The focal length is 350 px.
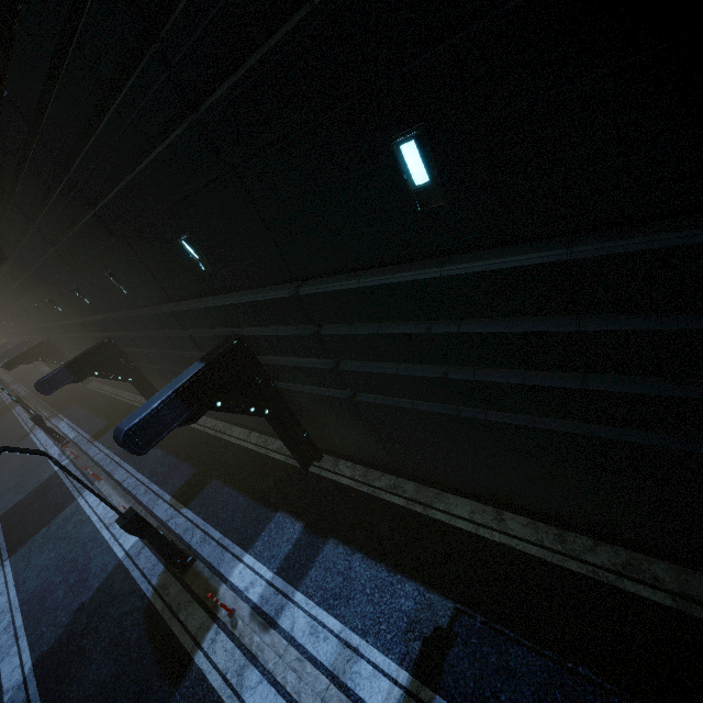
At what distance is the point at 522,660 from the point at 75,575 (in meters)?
13.8

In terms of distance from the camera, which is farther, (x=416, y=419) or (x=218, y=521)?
(x=218, y=521)

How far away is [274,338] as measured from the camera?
847 centimetres

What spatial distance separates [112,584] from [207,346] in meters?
7.82

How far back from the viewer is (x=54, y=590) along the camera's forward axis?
11.6m

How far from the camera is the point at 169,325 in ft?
38.8

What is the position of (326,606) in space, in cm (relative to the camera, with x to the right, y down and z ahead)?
(-54, 558, 768)

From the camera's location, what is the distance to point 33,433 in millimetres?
26484

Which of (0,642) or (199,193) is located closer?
(199,193)

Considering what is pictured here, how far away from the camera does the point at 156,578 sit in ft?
33.7

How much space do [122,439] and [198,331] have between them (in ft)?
15.0

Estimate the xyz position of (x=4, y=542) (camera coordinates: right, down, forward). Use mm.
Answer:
(-15220, 8370, 15438)

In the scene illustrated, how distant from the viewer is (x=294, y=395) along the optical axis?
988 centimetres

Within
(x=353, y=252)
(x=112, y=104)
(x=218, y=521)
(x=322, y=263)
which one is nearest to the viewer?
(x=353, y=252)

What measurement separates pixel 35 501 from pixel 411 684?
2017 cm

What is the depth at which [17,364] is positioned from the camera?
2791cm

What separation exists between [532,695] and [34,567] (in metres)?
16.7

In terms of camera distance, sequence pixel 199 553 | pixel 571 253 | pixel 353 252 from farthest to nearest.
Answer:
1. pixel 199 553
2. pixel 353 252
3. pixel 571 253

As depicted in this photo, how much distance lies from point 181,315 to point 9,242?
13.0 metres

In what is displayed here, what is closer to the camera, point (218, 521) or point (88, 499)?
point (218, 521)

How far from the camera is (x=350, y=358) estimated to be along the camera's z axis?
23.7ft

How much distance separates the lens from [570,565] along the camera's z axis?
6504 millimetres

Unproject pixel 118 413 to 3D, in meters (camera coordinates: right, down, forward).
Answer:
(-14.96, 3.98, 22.53)
